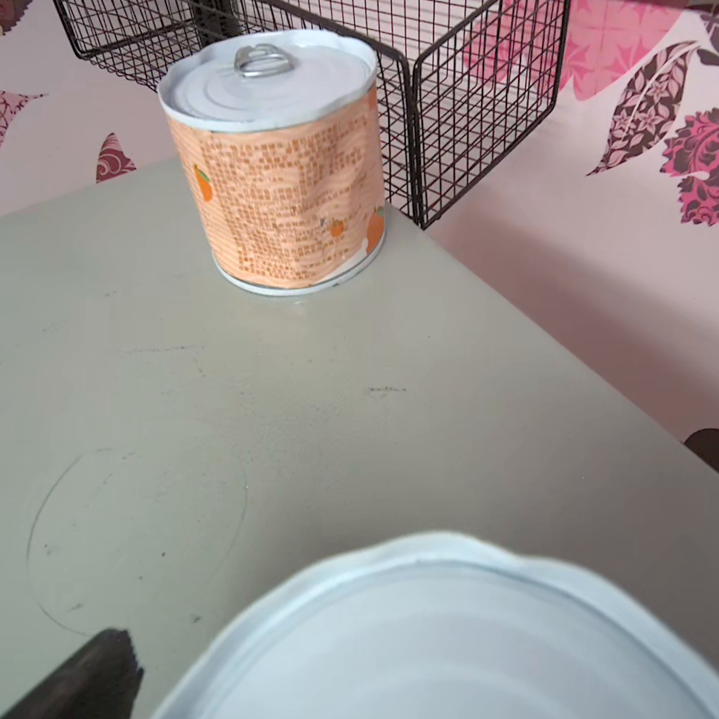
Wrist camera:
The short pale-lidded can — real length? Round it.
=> 9 centimeters
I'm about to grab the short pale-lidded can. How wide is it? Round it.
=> 7 centimeters
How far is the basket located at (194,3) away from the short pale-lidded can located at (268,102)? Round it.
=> 42 centimeters
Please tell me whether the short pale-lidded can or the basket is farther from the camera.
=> the basket
